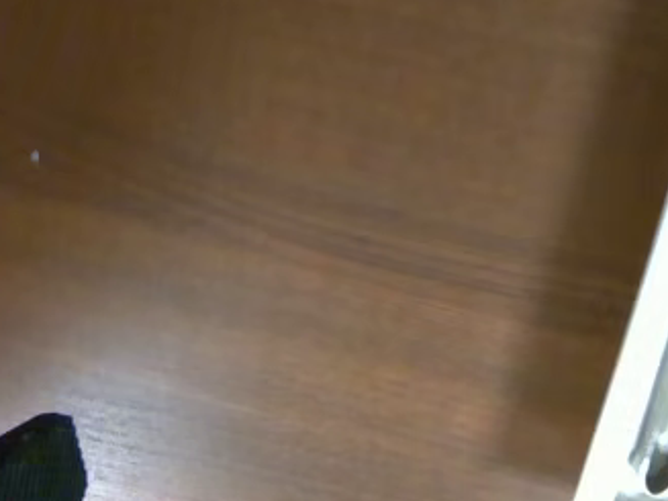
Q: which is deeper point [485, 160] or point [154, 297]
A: point [154, 297]
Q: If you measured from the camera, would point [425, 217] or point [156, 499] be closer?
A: point [425, 217]
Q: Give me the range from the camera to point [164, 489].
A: 43.2 cm
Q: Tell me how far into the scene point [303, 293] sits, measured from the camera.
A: 38.8 cm
